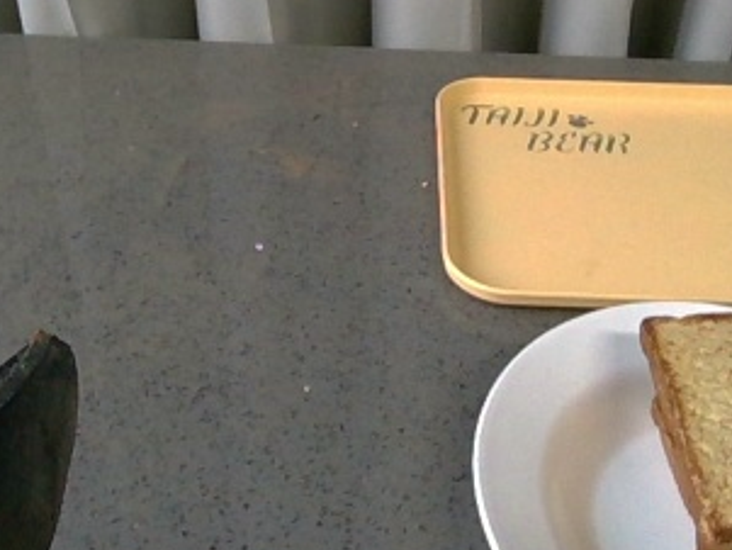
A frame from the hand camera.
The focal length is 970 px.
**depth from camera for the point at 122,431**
41.9 centimeters

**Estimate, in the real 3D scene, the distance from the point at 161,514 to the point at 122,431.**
4.9 centimeters

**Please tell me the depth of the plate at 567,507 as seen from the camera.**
38.0 centimeters

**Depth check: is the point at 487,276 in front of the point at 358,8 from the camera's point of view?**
Yes

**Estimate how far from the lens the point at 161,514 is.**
38.4 centimeters

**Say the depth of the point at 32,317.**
47.8 centimeters

